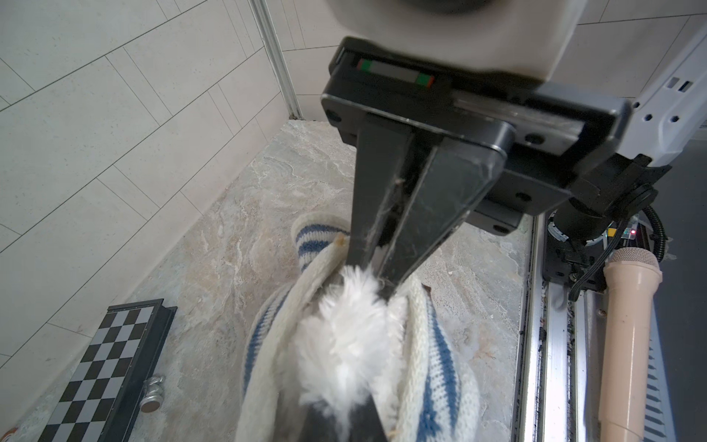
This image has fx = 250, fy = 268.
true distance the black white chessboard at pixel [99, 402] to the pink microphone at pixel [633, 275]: 77.1 cm
